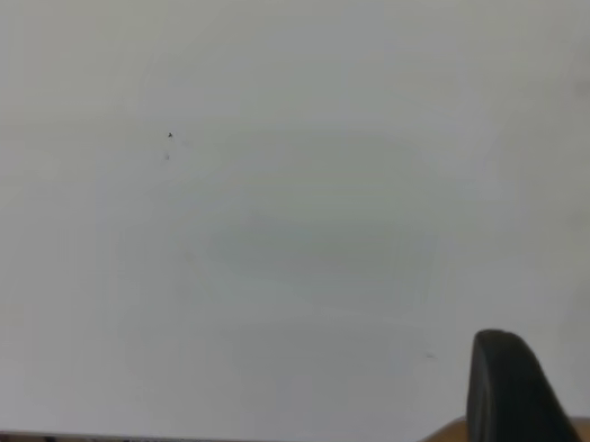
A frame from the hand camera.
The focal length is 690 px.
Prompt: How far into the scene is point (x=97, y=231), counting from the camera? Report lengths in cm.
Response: About 52.5 centimeters from the camera.

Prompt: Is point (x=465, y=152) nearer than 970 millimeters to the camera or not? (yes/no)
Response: yes

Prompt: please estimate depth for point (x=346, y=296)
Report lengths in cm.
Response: About 49.4 centimeters.

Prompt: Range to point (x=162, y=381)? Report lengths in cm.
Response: Its depth is about 47.3 centimeters.

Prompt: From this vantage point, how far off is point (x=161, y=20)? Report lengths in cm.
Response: Roughly 61.4 centimeters.

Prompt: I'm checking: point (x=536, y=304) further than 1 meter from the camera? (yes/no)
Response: no

